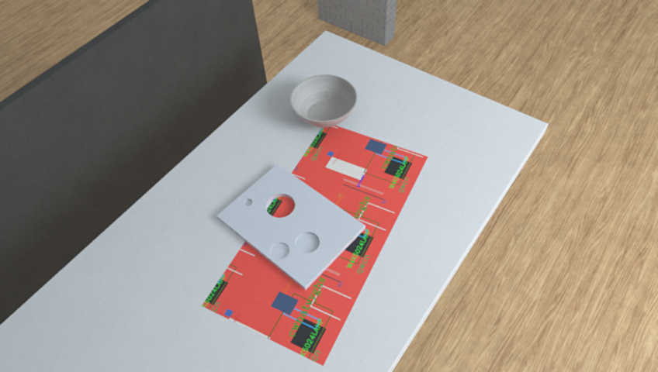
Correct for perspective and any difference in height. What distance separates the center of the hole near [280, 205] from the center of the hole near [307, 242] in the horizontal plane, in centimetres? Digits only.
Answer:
9.2
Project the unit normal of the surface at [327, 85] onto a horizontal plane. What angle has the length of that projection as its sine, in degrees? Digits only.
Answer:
59
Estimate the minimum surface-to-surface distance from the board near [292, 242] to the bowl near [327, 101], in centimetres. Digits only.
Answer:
10.1
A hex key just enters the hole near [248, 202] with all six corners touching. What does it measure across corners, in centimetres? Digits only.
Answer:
1.6
